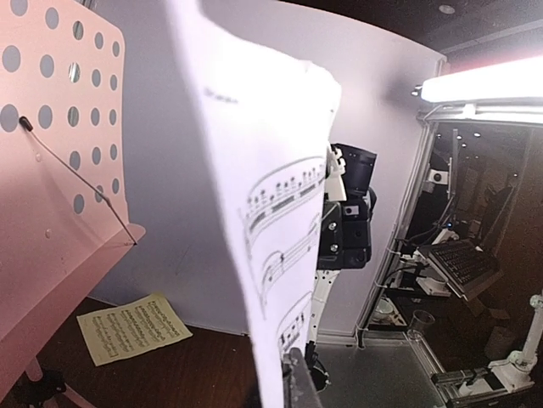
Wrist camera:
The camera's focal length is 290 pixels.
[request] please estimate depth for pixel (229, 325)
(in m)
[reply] 0.858 m.
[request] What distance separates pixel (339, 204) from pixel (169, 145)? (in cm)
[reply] 58.2 cm.
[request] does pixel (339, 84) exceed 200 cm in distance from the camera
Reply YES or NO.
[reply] NO.
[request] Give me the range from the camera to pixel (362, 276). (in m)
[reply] 0.824 m.
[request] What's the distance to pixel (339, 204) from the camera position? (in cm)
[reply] 26.3 cm.
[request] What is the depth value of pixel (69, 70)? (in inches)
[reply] 7.4 in.
